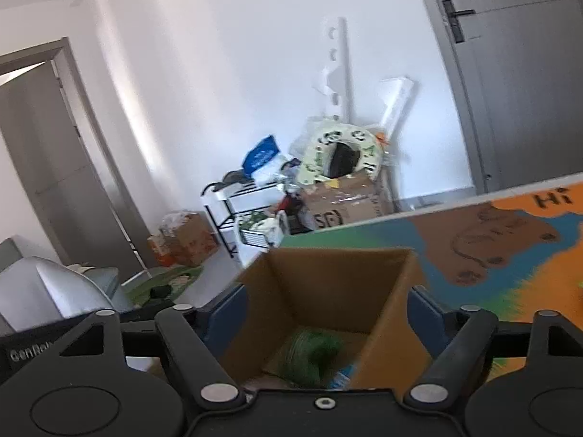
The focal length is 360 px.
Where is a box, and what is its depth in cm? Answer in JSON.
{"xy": [351, 199], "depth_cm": 177.8}
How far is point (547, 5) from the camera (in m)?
1.347
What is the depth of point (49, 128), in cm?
203.1
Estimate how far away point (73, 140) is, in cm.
222.0
